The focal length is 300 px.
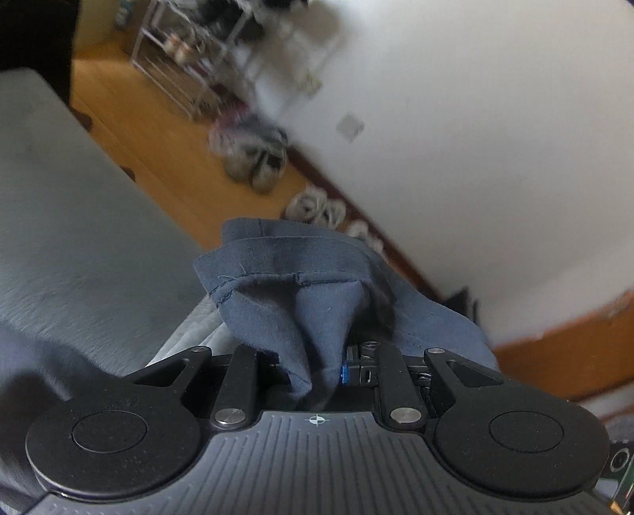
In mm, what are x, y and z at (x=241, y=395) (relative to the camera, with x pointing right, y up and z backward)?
(-21, -37, -71)

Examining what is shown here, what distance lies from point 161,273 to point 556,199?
4.084ft

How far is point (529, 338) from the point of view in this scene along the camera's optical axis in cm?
127.4

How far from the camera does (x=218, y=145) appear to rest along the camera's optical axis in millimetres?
931

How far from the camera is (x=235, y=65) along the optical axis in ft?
3.167

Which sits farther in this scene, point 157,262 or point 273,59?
point 273,59

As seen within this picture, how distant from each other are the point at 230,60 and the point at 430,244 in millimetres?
1159

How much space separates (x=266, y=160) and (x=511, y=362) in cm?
150.0

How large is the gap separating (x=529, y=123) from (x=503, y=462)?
3.558ft

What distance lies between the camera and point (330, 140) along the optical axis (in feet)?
3.577

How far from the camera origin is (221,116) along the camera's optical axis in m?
0.975

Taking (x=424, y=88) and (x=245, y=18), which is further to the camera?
(x=424, y=88)

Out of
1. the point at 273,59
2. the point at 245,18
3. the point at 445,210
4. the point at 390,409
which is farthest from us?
the point at 445,210

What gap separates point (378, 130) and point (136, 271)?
982mm

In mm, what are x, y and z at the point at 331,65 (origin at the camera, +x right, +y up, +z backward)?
(40, 676, -880)

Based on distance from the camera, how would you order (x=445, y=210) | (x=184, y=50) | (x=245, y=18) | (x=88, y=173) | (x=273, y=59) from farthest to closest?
(x=445, y=210) → (x=273, y=59) → (x=184, y=50) → (x=245, y=18) → (x=88, y=173)

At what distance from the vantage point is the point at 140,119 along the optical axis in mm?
808

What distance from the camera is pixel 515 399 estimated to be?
6.2 cm

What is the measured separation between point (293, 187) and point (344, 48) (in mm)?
572

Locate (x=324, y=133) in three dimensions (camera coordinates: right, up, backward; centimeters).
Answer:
(1.8, 48.6, -107.7)

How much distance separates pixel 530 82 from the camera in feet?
2.095

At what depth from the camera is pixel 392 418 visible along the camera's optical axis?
6.2 centimetres

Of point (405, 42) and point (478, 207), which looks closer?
point (405, 42)
